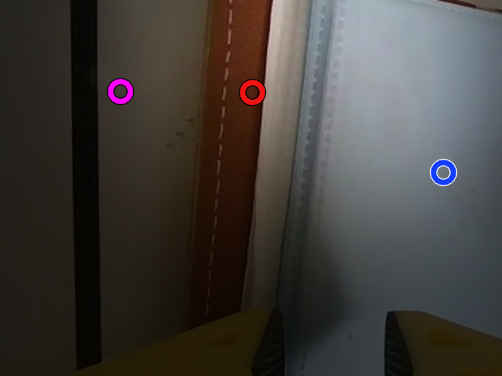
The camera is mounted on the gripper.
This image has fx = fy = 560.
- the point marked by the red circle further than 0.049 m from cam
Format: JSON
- {"estimate": true}
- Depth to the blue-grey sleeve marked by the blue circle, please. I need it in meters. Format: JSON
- {"estimate_m": 0.103}
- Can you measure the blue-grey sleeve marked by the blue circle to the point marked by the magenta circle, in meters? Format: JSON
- {"estimate_m": 0.060}
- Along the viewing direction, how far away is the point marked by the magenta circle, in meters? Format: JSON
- {"estimate_m": 0.093}
